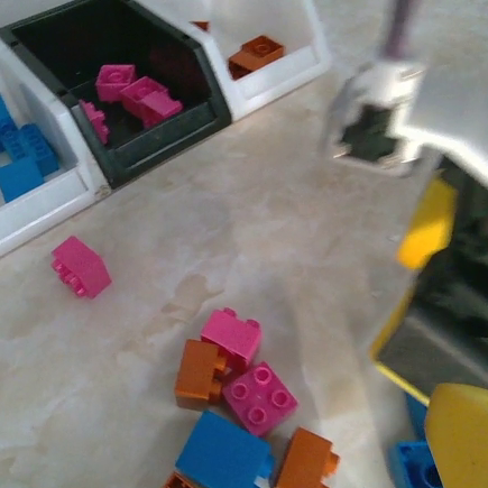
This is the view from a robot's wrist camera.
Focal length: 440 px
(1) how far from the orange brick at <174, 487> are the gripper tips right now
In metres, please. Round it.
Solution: I'd put it at 0.16 m.
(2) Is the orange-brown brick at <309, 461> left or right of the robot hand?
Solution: I'd say right.
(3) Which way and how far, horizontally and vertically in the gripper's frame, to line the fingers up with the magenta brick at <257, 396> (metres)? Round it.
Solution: Go 0.03 m to the right and 0.11 m down.
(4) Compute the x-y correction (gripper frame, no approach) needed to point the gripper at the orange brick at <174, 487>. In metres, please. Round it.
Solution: To line the gripper up with the orange brick at <174, 487> in its own frame, it should move 0.02 m to the left and 0.14 m down.
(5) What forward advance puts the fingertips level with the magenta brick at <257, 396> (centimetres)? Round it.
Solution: 12 cm.
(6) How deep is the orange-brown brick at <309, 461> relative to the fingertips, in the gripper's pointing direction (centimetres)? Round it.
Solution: About 8 cm, forward only.
